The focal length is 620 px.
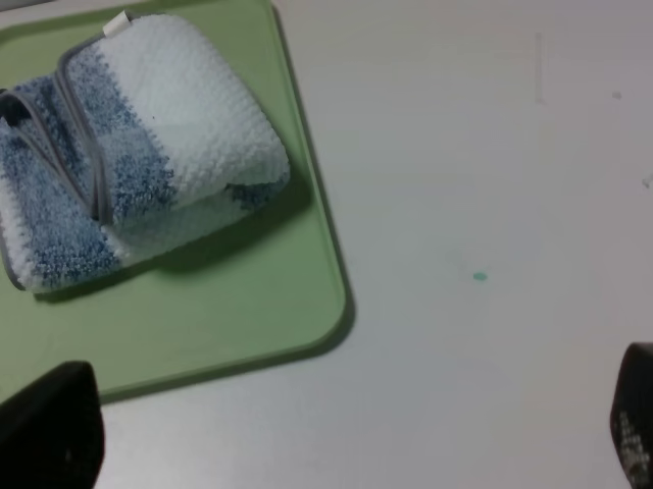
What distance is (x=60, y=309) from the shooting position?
0.408 meters

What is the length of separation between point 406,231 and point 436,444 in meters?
0.144

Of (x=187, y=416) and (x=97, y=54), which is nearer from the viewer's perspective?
(x=187, y=416)

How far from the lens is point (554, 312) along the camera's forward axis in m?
0.386

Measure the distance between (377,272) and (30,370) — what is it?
0.738 feet

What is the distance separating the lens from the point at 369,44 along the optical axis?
53.7 cm

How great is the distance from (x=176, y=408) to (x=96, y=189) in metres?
0.139

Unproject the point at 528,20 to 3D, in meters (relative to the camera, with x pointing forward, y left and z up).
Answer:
(0.540, -0.174, 0.191)

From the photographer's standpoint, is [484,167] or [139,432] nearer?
[139,432]

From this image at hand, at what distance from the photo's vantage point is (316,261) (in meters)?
0.416

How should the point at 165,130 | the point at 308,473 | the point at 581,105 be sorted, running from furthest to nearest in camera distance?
the point at 581,105
the point at 165,130
the point at 308,473

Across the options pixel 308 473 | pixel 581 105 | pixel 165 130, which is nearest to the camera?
pixel 308 473

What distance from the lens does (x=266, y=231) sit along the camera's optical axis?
1.419ft

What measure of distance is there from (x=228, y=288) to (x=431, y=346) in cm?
13.6

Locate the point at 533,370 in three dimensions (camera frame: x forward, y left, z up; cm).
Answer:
(36.7, -12.1, -7.5)

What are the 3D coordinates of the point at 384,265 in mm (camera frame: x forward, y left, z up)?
(413, -39, -15)

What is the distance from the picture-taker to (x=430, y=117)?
485 mm

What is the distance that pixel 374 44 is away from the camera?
1.761 ft

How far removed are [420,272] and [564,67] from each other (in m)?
0.229

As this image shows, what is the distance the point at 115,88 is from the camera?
0.437 metres

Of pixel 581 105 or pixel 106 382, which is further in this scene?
pixel 581 105

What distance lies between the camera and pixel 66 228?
409 millimetres
